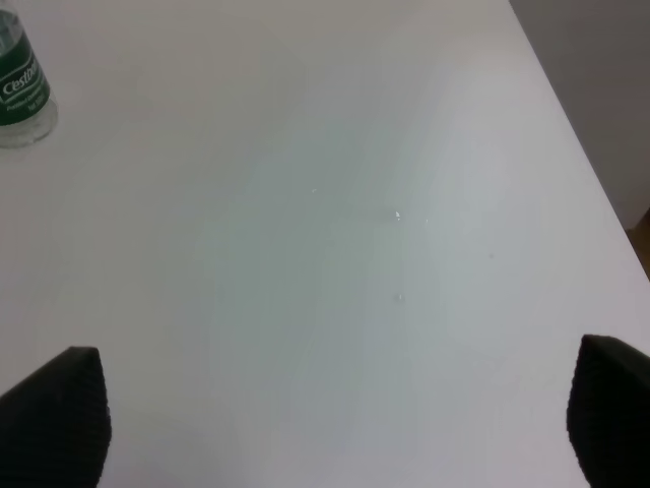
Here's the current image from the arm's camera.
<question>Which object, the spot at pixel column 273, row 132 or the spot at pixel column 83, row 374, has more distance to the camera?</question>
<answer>spot at pixel column 273, row 132</answer>
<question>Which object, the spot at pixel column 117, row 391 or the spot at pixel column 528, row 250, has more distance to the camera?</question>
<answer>spot at pixel column 528, row 250</answer>
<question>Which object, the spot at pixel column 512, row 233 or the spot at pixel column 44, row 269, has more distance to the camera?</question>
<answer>spot at pixel column 512, row 233</answer>
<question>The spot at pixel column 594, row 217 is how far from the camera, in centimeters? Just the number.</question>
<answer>42.2</answer>
